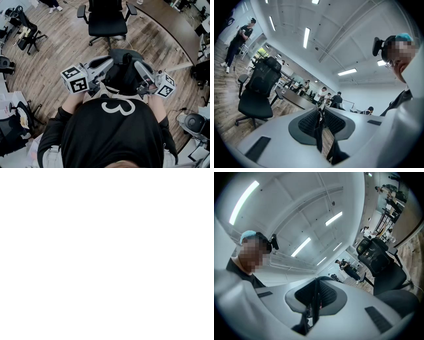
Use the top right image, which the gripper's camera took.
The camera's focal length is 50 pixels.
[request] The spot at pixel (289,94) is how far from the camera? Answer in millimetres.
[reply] approx. 1075 millimetres
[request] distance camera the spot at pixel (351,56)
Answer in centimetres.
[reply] approx. 213.5 centimetres
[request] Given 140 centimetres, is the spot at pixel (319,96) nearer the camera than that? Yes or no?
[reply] no
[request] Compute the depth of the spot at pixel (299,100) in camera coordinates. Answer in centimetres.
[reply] approx. 117.1 centimetres
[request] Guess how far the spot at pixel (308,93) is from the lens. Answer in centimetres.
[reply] approx. 583.3 centimetres
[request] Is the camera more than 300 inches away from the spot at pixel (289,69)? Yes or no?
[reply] no
